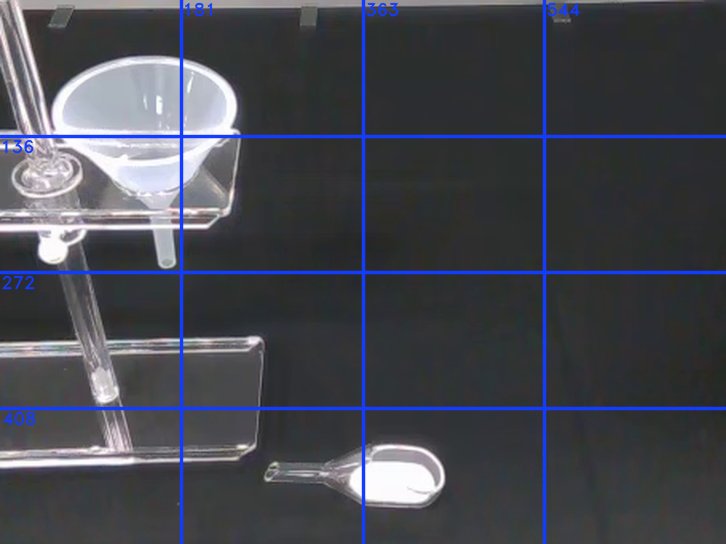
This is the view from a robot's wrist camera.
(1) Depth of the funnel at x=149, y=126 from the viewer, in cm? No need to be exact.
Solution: 51 cm.
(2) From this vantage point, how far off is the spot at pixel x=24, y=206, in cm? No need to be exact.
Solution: 50 cm.
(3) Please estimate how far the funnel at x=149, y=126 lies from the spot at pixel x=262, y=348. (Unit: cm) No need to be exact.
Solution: 21 cm.
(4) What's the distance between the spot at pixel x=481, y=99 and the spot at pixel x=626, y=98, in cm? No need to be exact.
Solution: 14 cm.
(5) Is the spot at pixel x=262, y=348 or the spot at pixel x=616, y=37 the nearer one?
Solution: The spot at pixel x=262, y=348.
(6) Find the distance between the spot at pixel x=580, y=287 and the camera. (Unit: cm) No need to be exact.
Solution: 72 cm.
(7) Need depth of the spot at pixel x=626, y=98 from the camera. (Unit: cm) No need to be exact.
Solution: 91 cm.
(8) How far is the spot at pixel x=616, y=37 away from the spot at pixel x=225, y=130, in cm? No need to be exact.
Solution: 62 cm.
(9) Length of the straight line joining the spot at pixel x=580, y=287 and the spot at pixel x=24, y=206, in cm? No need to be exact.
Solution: 40 cm.
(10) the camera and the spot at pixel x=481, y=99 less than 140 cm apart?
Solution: Yes.
